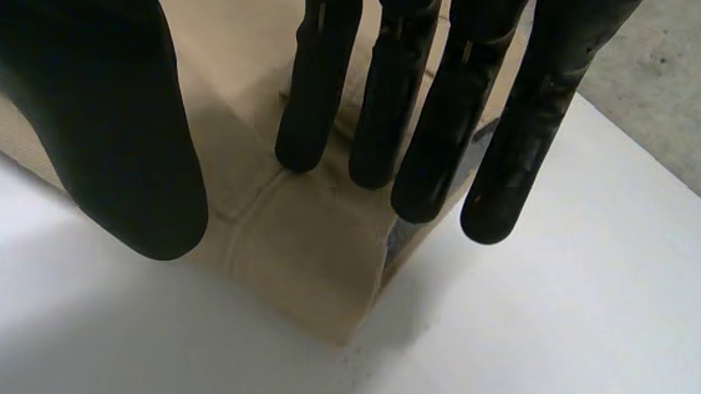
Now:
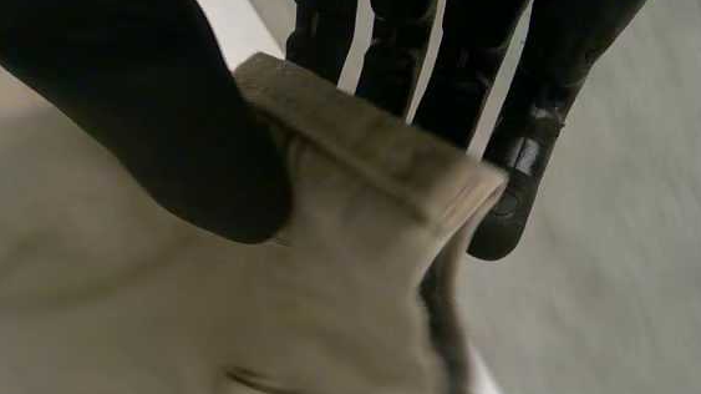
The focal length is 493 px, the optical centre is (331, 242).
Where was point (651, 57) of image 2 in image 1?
out of view
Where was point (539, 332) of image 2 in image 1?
out of view
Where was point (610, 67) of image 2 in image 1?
out of view
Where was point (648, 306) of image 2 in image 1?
out of view
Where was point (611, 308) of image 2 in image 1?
out of view
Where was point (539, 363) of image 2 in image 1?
out of view
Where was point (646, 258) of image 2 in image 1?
out of view
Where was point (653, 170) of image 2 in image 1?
out of view
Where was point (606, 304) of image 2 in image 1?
out of view
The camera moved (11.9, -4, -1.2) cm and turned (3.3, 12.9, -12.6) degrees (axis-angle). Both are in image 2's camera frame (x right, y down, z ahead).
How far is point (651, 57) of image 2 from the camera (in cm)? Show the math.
Same point in image 1: out of view, so can't triangulate
Depth by eye ~ 50.1 cm
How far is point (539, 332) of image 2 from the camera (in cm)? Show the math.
Same point in image 1: out of view, so can't triangulate
Depth by eye ~ 58.6 cm
